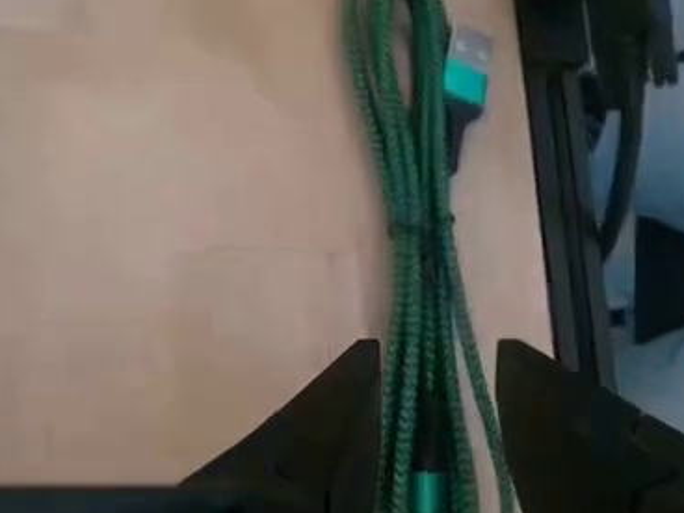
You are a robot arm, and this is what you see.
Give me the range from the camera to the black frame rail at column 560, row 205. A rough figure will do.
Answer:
18 centimeters
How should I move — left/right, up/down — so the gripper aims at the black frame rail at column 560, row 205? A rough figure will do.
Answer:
right by 4 centimeters / up by 1 centimeter
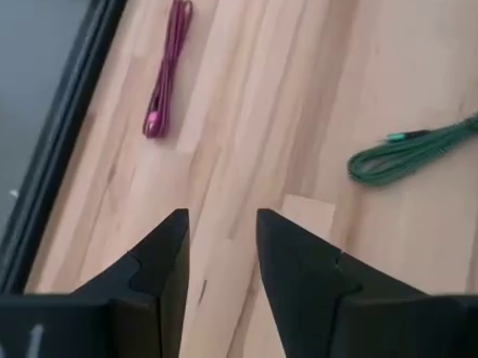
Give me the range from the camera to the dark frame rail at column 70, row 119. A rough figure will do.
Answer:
41 centimeters
